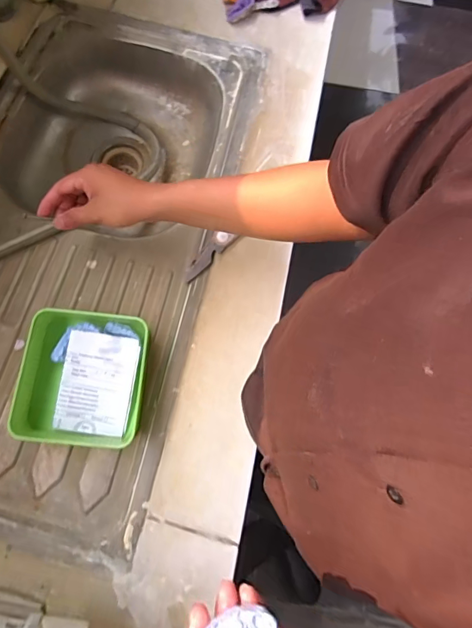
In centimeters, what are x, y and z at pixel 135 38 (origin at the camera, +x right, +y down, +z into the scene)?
(-17.8, -48.5, 57.6)

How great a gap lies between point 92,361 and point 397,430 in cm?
32.5

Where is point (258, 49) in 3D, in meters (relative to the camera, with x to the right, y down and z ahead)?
(0.037, -0.464, 0.601)

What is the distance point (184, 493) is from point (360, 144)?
1.347 ft

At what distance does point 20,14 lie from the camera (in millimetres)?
536

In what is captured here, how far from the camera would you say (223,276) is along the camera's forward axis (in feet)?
1.76

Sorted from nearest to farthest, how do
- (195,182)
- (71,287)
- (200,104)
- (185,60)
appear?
(195,182) < (71,287) < (185,60) < (200,104)

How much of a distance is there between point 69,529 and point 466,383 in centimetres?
43.0

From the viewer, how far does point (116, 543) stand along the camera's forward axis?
0.49 metres

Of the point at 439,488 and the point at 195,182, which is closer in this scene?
the point at 439,488

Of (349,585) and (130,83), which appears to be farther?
(130,83)

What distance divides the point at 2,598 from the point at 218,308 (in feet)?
1.17

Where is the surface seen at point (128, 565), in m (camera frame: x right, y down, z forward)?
(-0.120, 0.242, 0.487)

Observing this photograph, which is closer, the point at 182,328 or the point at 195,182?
the point at 195,182

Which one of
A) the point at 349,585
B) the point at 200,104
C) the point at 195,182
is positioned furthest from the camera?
the point at 200,104

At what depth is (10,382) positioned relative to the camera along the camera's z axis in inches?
19.07

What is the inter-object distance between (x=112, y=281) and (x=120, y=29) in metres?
0.45

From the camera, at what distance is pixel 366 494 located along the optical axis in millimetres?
325

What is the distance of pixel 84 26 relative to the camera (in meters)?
0.57

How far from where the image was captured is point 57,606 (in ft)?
1.53

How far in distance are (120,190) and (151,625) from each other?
436mm

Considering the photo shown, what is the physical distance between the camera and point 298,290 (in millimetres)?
528

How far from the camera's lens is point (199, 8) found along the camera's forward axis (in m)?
0.60
